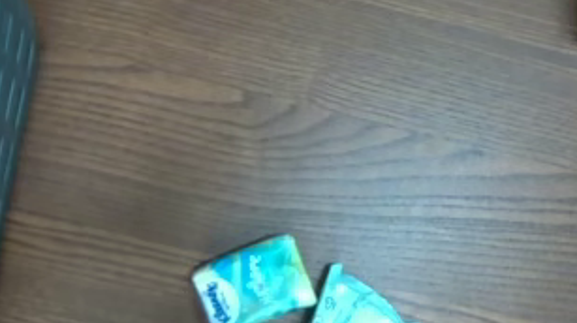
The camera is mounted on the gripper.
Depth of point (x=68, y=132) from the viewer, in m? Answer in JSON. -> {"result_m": 0.453}
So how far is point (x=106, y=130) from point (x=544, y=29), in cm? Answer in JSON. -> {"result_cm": 34.3}
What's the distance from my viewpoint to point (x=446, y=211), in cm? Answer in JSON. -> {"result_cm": 45.3}
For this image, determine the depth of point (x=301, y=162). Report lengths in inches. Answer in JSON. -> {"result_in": 17.9}
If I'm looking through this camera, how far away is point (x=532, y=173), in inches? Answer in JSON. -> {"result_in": 18.1}
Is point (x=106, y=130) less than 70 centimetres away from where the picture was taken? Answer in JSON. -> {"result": true}
